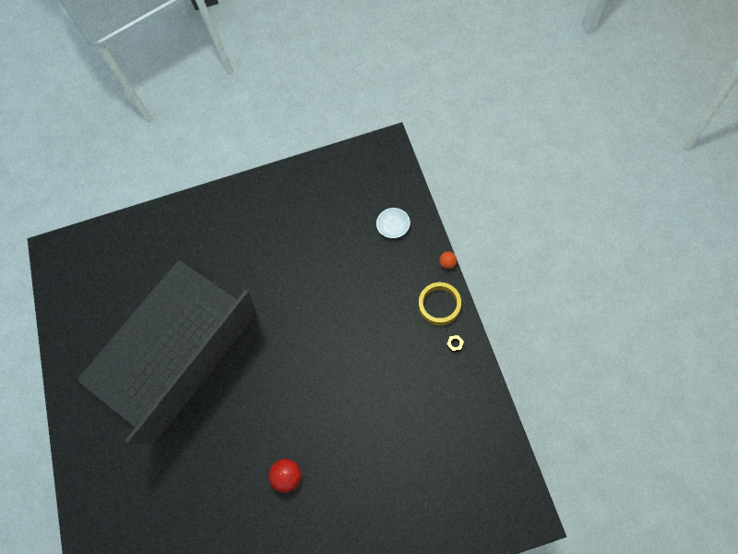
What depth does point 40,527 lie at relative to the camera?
2049 mm

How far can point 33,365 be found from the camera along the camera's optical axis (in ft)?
7.39

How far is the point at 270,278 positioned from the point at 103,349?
1.351 feet

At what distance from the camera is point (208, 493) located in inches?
53.38

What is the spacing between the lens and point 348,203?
158.1 centimetres

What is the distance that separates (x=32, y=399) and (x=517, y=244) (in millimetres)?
1755

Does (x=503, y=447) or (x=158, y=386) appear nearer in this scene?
(x=503, y=447)

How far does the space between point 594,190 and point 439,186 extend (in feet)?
1.82

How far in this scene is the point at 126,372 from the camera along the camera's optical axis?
4.777 ft

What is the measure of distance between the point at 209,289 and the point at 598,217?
56.30 inches

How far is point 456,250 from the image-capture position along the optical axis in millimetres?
2281

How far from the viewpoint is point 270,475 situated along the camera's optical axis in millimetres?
1310

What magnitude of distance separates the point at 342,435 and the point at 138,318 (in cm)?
55.1

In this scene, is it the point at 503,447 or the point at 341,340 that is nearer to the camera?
the point at 503,447

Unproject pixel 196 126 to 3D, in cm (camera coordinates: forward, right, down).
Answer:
(256.8, -68.7, -59.5)

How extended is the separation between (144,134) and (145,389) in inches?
57.34

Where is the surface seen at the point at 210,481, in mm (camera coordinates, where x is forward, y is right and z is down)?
(1364, -334, 431)

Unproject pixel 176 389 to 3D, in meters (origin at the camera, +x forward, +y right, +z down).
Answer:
(1.259, -0.374, 0.218)

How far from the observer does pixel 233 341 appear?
1.46 m

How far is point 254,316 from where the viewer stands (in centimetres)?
148.8
